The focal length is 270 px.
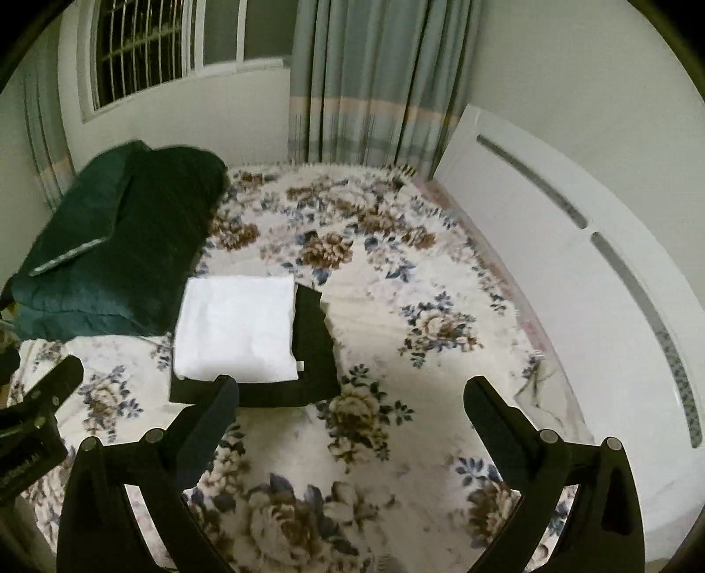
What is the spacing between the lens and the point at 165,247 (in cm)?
54.6

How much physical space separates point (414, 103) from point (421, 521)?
1.56 metres

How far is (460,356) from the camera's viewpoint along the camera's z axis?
0.59m

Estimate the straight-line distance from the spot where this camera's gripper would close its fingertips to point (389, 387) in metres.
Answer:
0.44

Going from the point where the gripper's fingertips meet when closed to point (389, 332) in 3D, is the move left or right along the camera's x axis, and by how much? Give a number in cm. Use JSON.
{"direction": "right", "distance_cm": 8.6}

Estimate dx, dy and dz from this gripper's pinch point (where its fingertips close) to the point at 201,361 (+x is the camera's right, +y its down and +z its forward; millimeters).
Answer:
(-240, 67, 244)

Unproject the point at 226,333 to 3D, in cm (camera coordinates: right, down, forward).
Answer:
(-20.5, 6.2, 40.9)

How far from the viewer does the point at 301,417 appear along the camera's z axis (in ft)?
1.57

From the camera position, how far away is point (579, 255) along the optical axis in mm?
586

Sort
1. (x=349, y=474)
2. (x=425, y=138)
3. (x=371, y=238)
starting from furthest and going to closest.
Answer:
1. (x=425, y=138)
2. (x=371, y=238)
3. (x=349, y=474)

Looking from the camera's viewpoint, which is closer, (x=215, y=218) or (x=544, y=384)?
(x=544, y=384)

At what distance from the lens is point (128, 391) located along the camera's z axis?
16.64 inches

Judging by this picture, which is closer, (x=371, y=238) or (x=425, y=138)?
(x=371, y=238)

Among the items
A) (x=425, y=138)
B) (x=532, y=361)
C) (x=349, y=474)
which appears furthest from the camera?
(x=425, y=138)

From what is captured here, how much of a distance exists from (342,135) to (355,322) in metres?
1.08

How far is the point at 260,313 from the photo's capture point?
0.44 metres

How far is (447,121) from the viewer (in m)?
1.16

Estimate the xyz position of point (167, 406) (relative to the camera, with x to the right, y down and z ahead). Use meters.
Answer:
(-0.381, 0.229, 0.430)

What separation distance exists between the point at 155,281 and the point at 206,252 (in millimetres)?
234

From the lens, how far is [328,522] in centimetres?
34.6

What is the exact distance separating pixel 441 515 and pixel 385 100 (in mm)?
1562

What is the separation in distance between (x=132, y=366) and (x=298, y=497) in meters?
0.47

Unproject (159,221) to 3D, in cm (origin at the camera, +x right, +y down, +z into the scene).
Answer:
(-51.0, -19.7, 56.5)

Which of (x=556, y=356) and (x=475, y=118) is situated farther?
(x=475, y=118)

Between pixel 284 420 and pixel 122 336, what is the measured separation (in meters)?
0.48

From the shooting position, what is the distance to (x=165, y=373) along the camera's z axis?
47.6 cm

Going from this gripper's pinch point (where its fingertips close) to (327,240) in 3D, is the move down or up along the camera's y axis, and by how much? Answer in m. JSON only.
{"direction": "up", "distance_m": 0.200}
